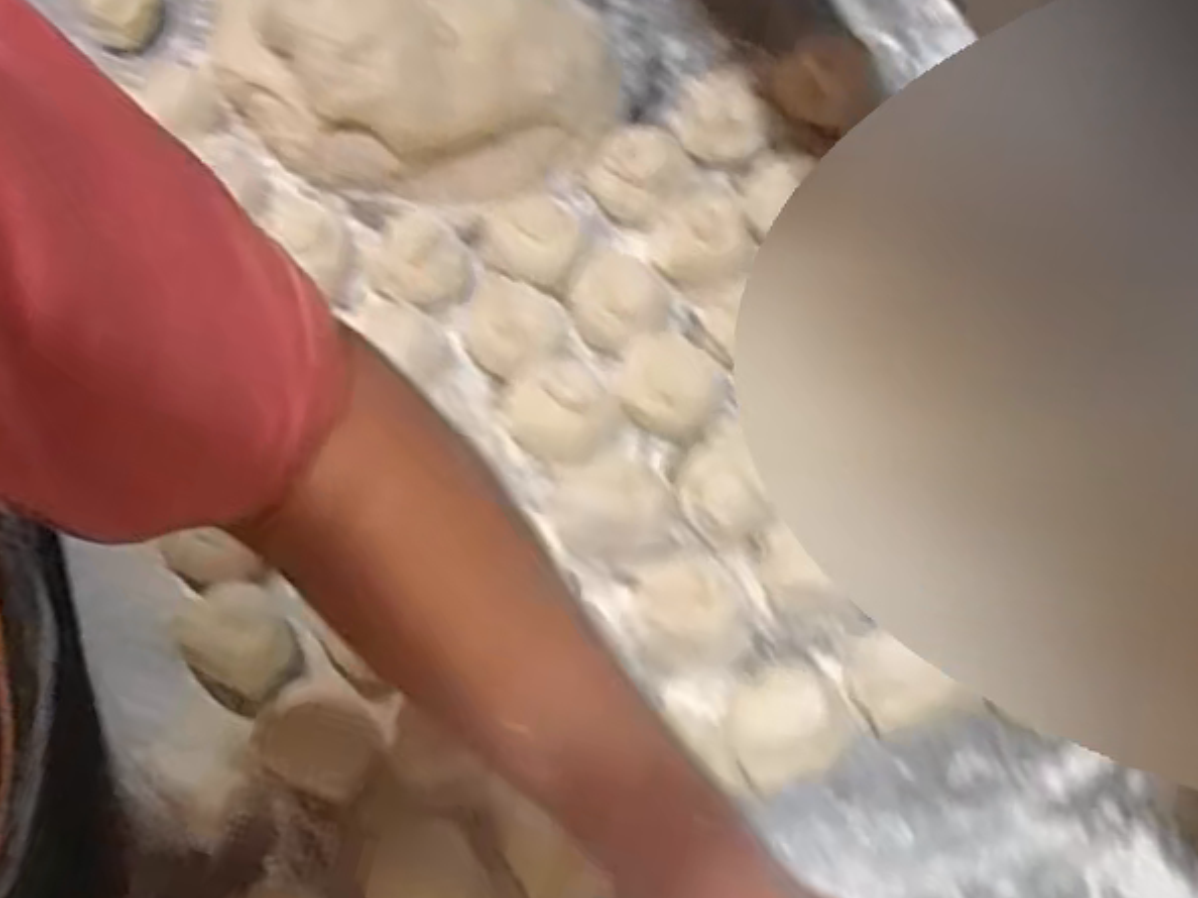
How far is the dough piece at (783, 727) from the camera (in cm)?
50.8
